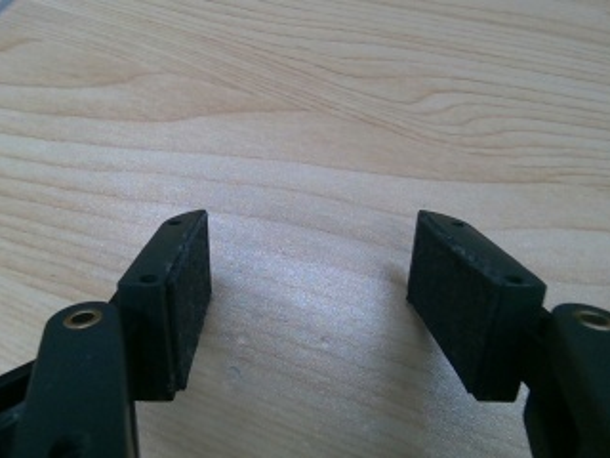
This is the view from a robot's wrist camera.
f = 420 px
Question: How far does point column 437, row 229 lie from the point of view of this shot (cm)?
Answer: It's 8.9 centimeters away.

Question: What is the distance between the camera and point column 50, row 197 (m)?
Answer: Maybe 0.120 meters.

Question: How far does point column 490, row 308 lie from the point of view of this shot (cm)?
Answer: It's about 7.1 centimeters away.

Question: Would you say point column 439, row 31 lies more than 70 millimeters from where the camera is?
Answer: yes

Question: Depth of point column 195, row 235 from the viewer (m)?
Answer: I'd estimate 0.086 meters.

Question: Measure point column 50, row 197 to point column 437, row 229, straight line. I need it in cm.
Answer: 11.0 centimeters or so.

